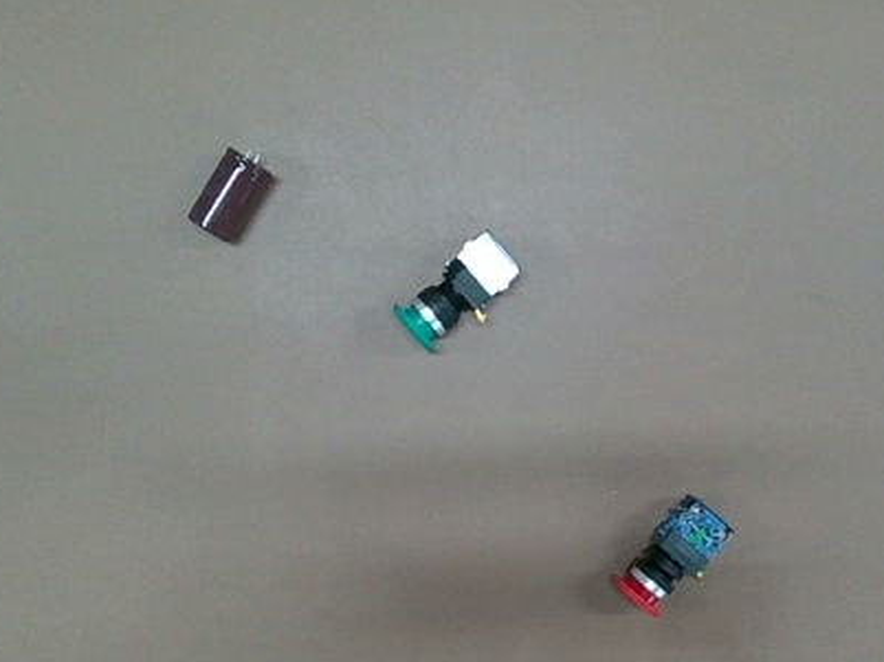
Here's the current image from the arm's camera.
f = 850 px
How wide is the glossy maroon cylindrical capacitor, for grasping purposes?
Approx. 3.1 centimetres.
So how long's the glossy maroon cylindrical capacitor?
Approx. 5.3 centimetres.
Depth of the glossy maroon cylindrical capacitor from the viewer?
Approx. 51.4 centimetres.
